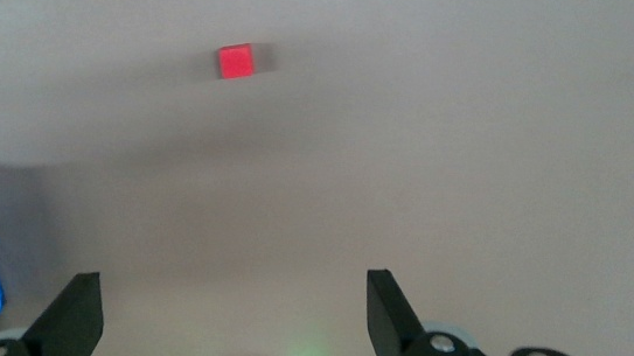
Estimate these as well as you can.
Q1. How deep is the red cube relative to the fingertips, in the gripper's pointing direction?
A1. 38.1 centimeters

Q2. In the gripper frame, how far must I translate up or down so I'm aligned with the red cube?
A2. 8.4 centimeters up

